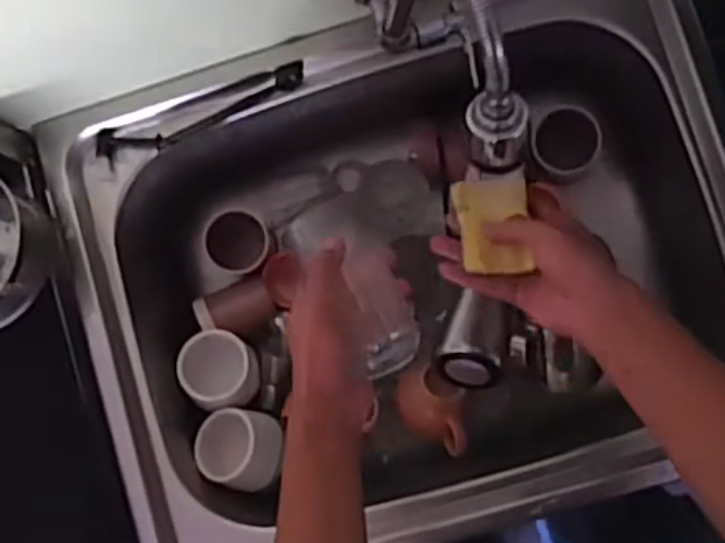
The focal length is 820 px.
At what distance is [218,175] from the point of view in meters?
0.955

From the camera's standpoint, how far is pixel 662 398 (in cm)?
52.4

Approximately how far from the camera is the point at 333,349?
0.594m

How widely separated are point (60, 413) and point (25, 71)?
33.8 centimetres

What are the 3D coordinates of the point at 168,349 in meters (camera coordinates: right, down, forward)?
(-0.196, 0.079, 0.829)

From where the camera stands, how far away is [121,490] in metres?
0.750

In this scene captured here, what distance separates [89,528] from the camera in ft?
2.578

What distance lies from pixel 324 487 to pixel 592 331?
8.59 inches

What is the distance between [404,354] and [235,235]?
1.002 ft

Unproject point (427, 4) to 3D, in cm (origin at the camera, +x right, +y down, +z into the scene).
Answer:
(5.3, -21.9, 67.3)

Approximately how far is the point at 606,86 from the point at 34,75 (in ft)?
1.890

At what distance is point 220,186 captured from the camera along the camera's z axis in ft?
3.203

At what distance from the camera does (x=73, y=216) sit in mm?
780

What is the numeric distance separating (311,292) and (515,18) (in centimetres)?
33.7

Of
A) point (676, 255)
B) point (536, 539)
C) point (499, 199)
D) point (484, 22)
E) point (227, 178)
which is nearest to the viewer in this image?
point (484, 22)

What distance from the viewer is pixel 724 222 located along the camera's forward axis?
72.6cm

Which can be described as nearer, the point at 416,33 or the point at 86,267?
the point at 416,33

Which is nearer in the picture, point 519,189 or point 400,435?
point 519,189

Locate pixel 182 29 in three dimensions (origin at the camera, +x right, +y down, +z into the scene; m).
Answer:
(-0.160, -0.216, 0.735)

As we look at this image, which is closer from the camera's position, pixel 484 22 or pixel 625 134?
pixel 484 22

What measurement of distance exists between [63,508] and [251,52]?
1.600 ft

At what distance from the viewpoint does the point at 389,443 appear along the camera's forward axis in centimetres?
89.7

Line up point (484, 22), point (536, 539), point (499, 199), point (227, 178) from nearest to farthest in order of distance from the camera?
point (484, 22) < point (499, 199) < point (227, 178) < point (536, 539)
